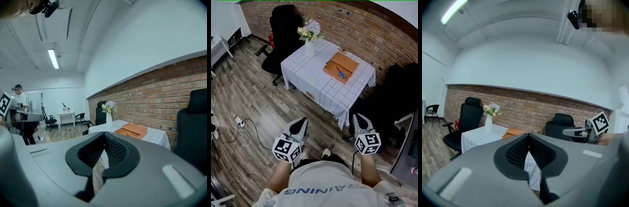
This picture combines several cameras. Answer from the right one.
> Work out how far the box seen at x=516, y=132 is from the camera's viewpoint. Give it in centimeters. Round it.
73
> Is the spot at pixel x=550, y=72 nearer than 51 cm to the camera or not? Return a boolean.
False
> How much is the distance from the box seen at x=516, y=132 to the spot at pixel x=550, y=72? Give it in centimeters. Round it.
105
